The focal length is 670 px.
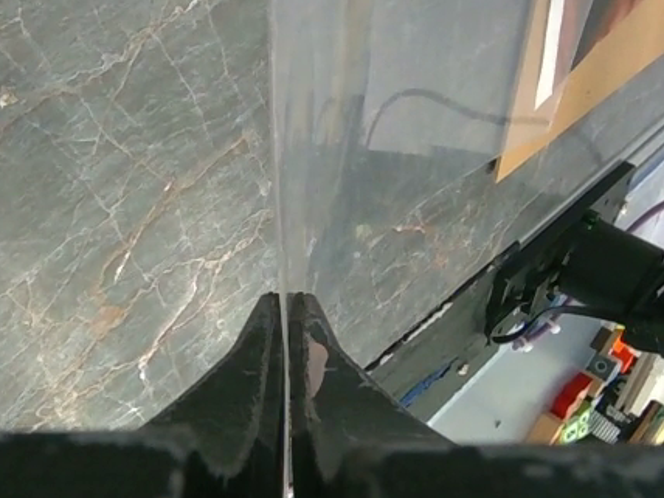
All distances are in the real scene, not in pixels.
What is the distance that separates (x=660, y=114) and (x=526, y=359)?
240mm

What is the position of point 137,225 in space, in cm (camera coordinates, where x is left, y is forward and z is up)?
(5.5, 18.6, 0.7)

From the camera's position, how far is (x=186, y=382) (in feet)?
0.80

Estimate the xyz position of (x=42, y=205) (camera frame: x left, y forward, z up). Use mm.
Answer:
(71, 159, 11)

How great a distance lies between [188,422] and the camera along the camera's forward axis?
77mm

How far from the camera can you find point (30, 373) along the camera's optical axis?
183mm

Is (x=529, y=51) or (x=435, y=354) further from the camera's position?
(x=435, y=354)

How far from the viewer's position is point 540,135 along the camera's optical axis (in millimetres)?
376

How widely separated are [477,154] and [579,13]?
87mm

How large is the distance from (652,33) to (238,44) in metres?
0.36

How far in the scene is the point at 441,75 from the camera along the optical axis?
27.2cm

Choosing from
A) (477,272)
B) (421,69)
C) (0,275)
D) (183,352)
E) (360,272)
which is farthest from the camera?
(477,272)

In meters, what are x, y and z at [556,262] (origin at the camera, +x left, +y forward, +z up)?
(-0.159, 0.488, -0.010)

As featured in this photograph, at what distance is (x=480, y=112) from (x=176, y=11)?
187 mm

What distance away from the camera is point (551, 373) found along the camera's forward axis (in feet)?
2.42

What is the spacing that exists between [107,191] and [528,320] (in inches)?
15.37

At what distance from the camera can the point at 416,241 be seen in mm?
330

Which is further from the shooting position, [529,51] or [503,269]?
[503,269]

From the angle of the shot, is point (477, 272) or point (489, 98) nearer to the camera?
point (489, 98)

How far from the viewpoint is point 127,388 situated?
218 millimetres

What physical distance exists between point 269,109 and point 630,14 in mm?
280

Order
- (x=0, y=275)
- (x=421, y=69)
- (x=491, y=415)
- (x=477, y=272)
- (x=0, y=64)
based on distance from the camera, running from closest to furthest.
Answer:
(x=0, y=64), (x=0, y=275), (x=421, y=69), (x=477, y=272), (x=491, y=415)

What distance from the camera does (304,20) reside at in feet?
0.66
